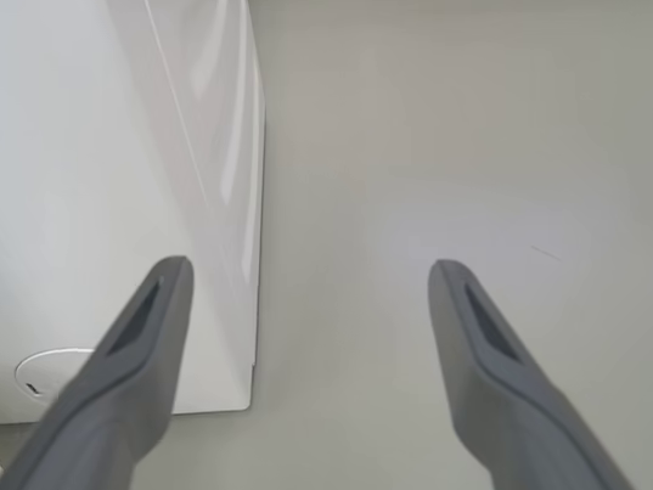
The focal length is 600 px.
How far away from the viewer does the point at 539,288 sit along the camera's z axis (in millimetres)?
547

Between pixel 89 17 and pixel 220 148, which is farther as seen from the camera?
pixel 220 148

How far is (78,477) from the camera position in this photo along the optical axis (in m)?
0.064

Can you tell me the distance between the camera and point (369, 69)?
2.599ft

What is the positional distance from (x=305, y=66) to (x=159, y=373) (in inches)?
30.29

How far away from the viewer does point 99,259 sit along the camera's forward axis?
323mm

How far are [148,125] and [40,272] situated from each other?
5.09 inches

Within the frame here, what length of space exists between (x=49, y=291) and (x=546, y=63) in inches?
26.25

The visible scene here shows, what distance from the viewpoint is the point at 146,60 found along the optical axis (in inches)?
9.86

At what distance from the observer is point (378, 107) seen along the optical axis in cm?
73.6

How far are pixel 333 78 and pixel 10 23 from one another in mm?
601

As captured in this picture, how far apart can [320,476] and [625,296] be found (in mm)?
298

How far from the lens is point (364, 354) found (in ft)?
1.705

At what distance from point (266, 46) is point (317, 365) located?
0.515m

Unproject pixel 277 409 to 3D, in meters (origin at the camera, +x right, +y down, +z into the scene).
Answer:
(-0.039, 0.129, 0.493)

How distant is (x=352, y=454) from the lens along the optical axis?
18.36 inches

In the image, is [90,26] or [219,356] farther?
[219,356]

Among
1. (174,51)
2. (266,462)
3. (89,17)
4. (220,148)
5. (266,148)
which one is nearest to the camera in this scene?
(89,17)

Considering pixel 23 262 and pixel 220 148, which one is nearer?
pixel 23 262

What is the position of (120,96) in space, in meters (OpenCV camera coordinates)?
(-0.086, -0.061, 0.241)

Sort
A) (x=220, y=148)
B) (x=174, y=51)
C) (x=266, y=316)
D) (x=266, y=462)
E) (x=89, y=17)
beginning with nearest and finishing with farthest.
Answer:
(x=89, y=17) < (x=174, y=51) < (x=220, y=148) < (x=266, y=462) < (x=266, y=316)

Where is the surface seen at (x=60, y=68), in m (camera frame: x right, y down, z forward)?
(-0.107, -0.070, 0.228)

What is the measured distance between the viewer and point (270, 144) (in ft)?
2.306
